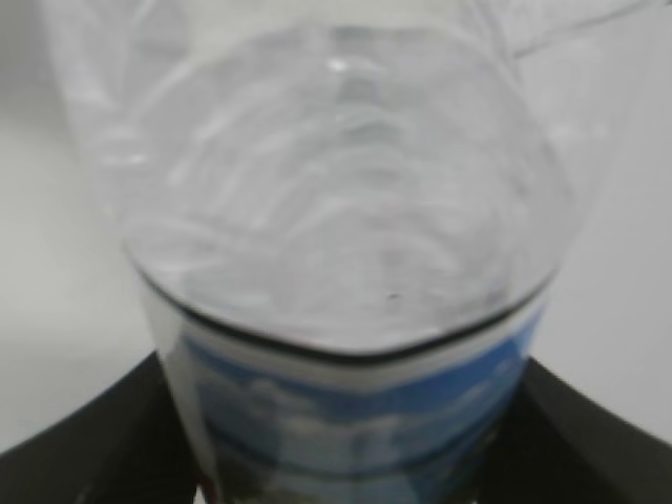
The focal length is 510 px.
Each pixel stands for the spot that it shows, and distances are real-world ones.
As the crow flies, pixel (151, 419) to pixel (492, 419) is 2 inches.
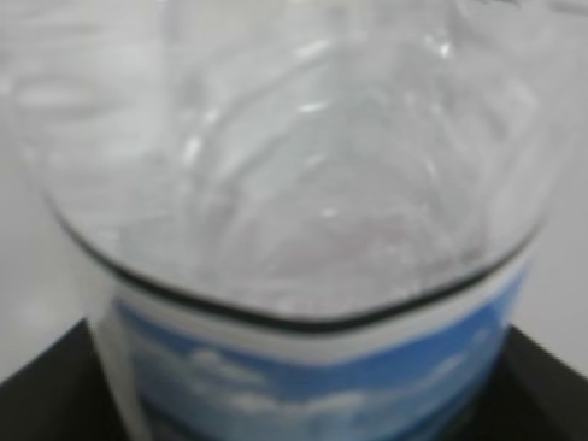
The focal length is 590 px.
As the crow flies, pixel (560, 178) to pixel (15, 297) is 10 inches.
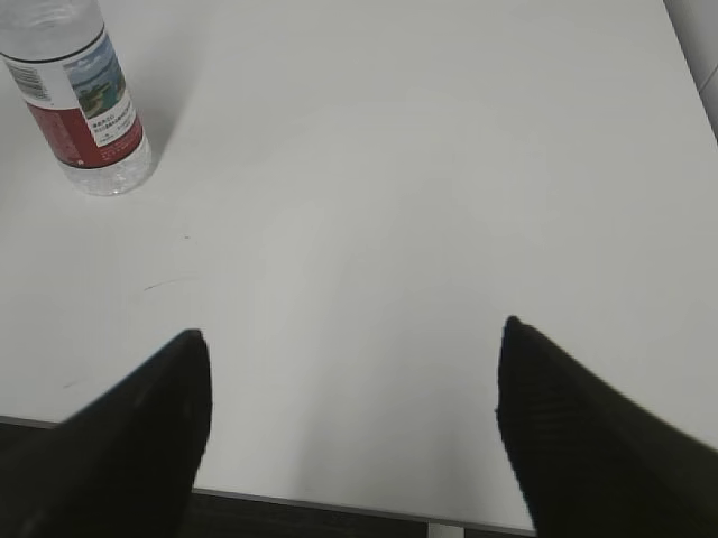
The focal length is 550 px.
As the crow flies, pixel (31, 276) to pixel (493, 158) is 14 inches.
